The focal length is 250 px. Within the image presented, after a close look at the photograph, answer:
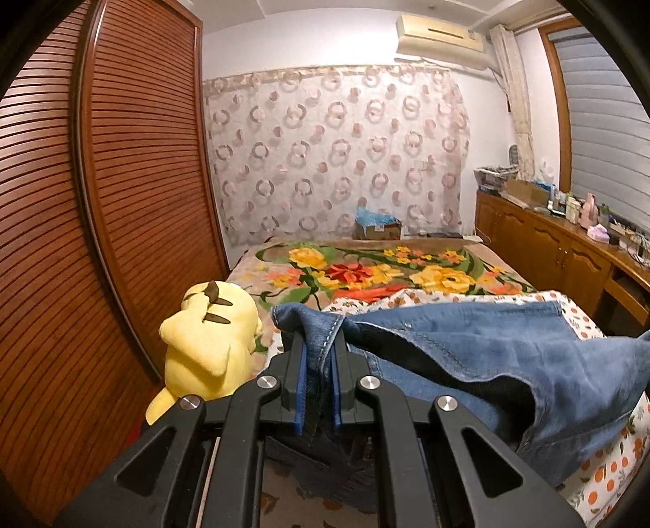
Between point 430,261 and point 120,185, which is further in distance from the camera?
point 430,261

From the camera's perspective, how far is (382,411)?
63mm

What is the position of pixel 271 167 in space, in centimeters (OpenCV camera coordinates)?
(-38.0, -85.0, 187.4)

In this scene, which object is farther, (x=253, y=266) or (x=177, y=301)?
(x=253, y=266)

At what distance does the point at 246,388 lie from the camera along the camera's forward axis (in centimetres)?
7.2

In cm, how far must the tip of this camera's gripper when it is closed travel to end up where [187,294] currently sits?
64.8

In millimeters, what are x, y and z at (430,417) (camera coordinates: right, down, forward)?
(35, 45, 63)

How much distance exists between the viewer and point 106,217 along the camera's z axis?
460 mm

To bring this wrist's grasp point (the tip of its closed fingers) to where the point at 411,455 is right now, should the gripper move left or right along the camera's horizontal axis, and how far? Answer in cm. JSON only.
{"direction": "right", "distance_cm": 2.3}

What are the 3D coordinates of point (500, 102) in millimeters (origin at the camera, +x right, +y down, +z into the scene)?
(1680, -1579, 1442)

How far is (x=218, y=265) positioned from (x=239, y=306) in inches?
22.31

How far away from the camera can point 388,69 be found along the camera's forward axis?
147.1 centimetres

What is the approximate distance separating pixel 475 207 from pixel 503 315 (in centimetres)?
207.4

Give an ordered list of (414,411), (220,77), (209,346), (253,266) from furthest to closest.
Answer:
(220,77), (253,266), (209,346), (414,411)

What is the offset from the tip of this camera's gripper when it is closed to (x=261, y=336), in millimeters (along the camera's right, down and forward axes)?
(-175, 160, 611)

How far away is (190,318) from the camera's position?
20.67 inches

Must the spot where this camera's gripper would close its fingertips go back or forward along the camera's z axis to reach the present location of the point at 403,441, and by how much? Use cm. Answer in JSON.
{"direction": "back", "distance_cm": 7.9}

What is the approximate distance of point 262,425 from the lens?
0.06 metres

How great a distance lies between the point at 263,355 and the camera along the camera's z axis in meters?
0.67

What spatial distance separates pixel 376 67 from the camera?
1470mm

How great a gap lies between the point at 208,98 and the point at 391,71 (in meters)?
1.52

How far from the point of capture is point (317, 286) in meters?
1.04

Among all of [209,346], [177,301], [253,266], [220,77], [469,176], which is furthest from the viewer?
[469,176]

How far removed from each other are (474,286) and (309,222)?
56.54 inches

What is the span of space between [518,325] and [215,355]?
595 mm

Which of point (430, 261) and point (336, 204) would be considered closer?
point (430, 261)

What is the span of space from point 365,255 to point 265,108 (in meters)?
1.43
